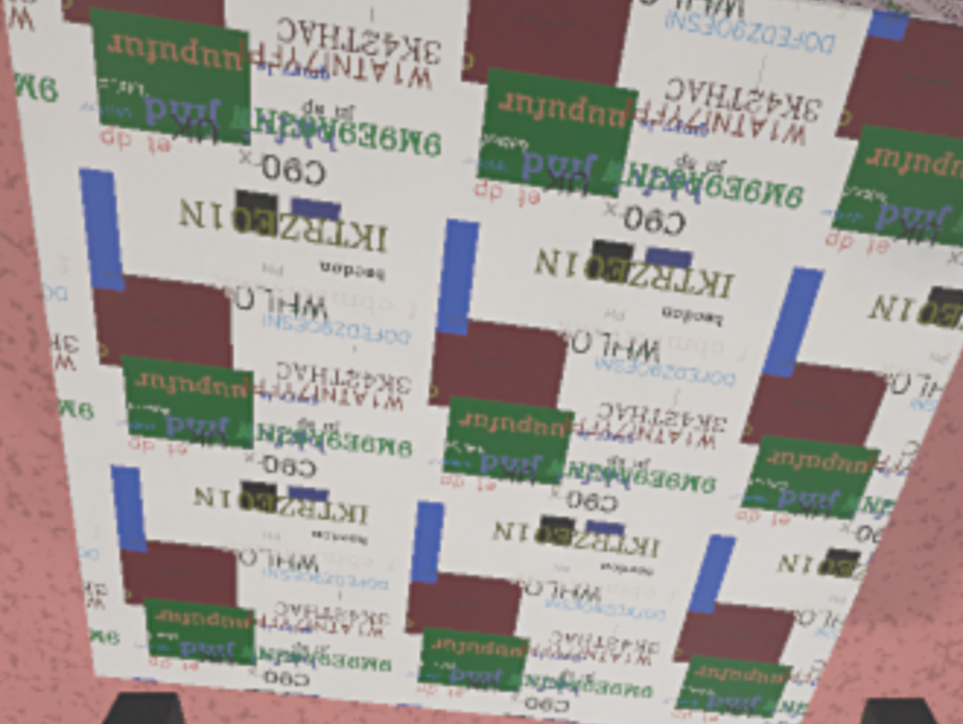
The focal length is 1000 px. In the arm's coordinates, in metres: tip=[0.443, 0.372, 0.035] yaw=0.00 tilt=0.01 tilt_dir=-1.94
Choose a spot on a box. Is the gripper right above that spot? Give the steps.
Box: pixel (491, 284)
Where the gripper would land: (529, 336)
Gap right in the picture ≈ -0.009 m
Gap up in the picture ≈ 0.014 m
Picture right, in the arm's axes = (cos(yaw), sin(yaw)) = (cos(0.00), sin(0.00)) = (1.000, 0.000)
Picture up, in the arm's axes = (-sin(yaw), cos(yaw)) = (0.000, 1.000)
Move = gap right · picture right + gap up · picture up = -0.009 · (1.000, 0.000) + 0.014 · (0.000, 1.000) = (-0.009, 0.014) m
Goal = tip + move = (0.443, 0.372) + (-0.009, 0.014) = (0.434, 0.386) m
Length of the move = √((-0.009)² + 0.014²) = 0.017 m
Lined up (within 0.02 m)? 0.017 < 0.02, so yes
